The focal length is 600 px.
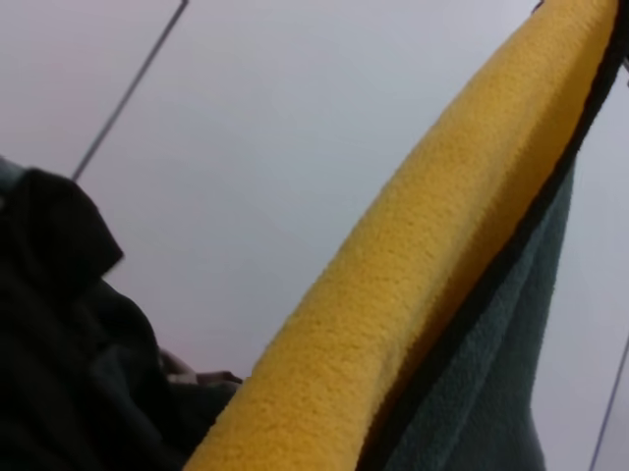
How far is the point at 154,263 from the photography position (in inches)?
16.79

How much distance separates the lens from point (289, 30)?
49.2 cm

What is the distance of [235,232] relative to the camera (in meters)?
0.466

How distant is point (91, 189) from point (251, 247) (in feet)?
0.423

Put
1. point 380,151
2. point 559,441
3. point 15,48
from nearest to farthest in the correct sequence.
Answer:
1. point 15,48
2. point 380,151
3. point 559,441

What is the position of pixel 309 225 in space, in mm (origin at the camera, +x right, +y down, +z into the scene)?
(1, -11, 510)

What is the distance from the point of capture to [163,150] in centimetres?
43.2

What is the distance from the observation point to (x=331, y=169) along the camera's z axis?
1.720 feet

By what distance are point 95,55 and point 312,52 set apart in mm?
181

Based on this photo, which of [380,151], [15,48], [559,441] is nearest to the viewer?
[15,48]

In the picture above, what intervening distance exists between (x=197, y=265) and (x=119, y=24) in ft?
0.581

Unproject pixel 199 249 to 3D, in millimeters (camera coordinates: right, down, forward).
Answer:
(-81, 9, 447)

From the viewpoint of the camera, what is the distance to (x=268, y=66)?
0.482 meters

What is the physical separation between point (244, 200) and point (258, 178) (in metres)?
0.023

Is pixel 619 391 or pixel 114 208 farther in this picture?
pixel 619 391

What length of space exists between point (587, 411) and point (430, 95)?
52.7cm

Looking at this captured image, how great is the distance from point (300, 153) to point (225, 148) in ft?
0.233

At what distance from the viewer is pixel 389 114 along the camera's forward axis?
22.19 inches

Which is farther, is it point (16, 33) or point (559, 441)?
point (559, 441)

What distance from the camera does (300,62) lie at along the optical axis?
1.641 ft

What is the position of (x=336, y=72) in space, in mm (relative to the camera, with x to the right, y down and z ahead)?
(25, -145, 523)

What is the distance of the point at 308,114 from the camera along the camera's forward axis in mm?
507
